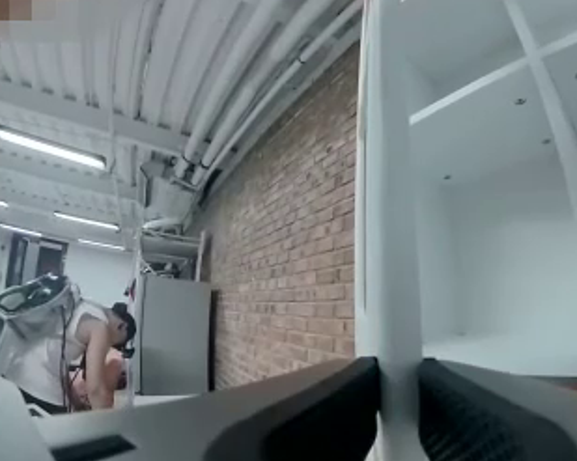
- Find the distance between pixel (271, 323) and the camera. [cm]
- roughly 138.8 centimetres
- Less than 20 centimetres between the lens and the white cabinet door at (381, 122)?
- yes
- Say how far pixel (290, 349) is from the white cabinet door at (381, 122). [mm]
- roughly 1199 millimetres
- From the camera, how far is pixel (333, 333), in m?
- roughly 0.936 metres
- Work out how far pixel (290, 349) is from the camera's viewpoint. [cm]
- roughly 118.5 centimetres
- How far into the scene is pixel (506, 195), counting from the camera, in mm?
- roughly 394 millimetres
